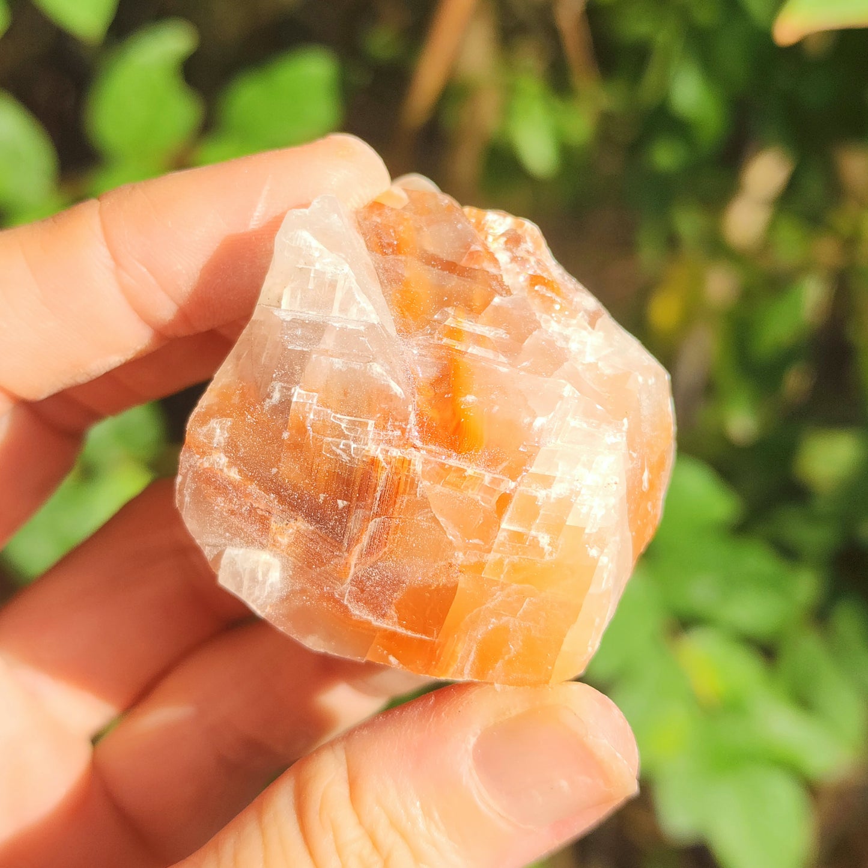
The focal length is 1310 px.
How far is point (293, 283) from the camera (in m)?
0.130
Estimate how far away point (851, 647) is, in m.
0.188
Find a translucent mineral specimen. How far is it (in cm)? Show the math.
Pixel: (428, 444)
Edge pixels: (286, 218), (577, 670)
Apparent span = sqrt((577 - 286)^2 + (670 - 218)^2) = 538 px
Physical span: about 5.3 cm
Distance = focal length * physical span / apparent span = 1310 * 5.3 / 538 = 12.9 cm
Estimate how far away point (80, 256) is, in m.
0.147
